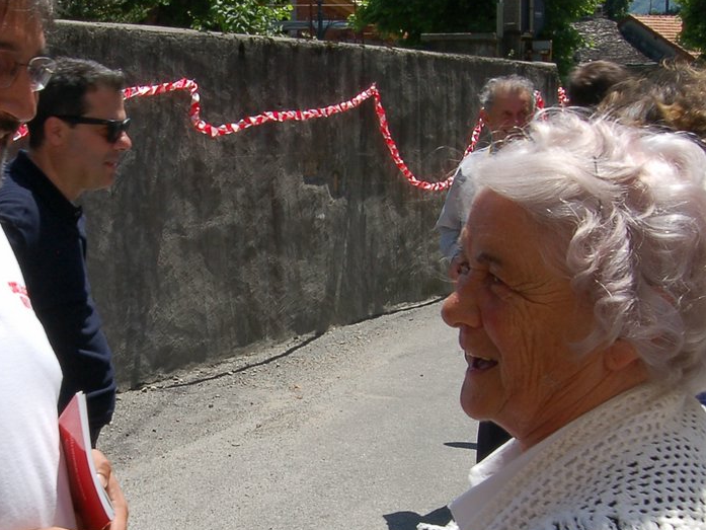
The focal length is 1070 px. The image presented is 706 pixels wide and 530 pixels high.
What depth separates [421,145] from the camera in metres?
10.9

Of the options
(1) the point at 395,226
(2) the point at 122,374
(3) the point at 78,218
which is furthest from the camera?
(1) the point at 395,226

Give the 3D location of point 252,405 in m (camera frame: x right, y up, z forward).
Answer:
(-0.68, -0.95, 7.14)

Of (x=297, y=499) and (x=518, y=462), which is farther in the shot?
(x=297, y=499)

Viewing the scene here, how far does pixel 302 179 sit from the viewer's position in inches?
343

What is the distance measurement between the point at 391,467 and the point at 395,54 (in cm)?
517

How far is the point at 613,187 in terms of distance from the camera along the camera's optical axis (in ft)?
5.42

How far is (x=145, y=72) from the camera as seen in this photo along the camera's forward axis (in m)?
6.89

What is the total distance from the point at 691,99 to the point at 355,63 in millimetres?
6988

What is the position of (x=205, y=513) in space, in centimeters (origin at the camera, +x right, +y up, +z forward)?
(-73, -124, 521)

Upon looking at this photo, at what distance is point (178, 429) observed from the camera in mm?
6523

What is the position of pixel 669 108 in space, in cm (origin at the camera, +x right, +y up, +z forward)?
(73, 36, 268)

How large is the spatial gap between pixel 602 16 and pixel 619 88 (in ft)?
215

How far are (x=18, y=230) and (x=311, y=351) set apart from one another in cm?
593

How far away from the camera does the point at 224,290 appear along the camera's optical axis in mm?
7809

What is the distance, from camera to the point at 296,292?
875cm

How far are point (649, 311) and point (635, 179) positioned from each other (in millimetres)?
202

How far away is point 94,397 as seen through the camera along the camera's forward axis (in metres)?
3.02

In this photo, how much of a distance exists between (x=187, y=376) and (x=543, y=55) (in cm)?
987

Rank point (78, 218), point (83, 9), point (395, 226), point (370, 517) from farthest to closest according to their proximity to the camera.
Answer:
point (83, 9) → point (395, 226) → point (370, 517) → point (78, 218)

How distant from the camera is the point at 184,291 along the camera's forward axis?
24.2 ft

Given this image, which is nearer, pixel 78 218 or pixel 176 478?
pixel 78 218

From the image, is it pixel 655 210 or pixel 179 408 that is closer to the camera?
pixel 655 210
